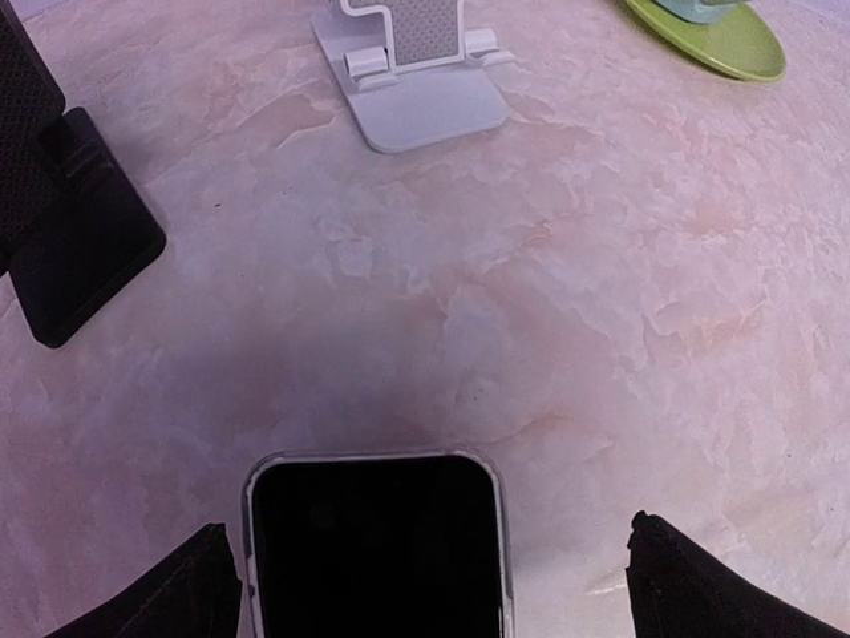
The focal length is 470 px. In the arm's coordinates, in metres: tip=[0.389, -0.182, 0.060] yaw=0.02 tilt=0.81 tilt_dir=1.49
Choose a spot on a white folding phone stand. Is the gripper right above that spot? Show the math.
White folding phone stand: at (405, 60)
Spot straight below the gripper: (421, 537)
Offset right in the image ≈ -0.005 m
Offset up in the image ≈ 0.171 m
Image right, in the arm's axes = (cos(yaw), sin(yaw)) = (cos(0.02), sin(0.02)) = (1.000, 0.020)
Image up, in the arm's axes = (-sin(yaw), cos(yaw)) = (-0.020, 1.000)
Move = offset right × image right + offset up × image up = -0.005 × (1.000, 0.020) + 0.171 × (-0.020, 1.000) = (-0.008, 0.171) m
Goal = tip + move = (0.389, -0.182) + (-0.008, 0.171) = (0.381, -0.011) m
Length of the move = √((-0.008)² + 0.171²) = 0.171 m
Lined up (within 0.02 m)? 0.171 ≥ 0.02, so no
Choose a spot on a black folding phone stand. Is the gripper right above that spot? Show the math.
Black folding phone stand: at (81, 233)
Spot straight below the gripper: (421, 537)
Offset right in the image ≈ -0.139 m
Offset up in the image ≈ 0.105 m
Image right, in the arm's axes = (cos(yaw), sin(yaw)) = (cos(0.02), sin(0.02)) = (1.000, 0.020)
Image up, in the arm's axes = (-sin(yaw), cos(yaw)) = (-0.020, 1.000)
Move = offset right × image right + offset up × image up = -0.139 × (1.000, 0.020) + 0.105 × (-0.020, 1.000) = (-0.141, 0.102) m
Goal = tip + move = (0.389, -0.182) + (-0.141, 0.102) = (0.248, -0.080) m
Length of the move = √((-0.141)² + 0.102²) = 0.174 m
Lined up (within 0.02 m)? 0.174 ≥ 0.02, so no
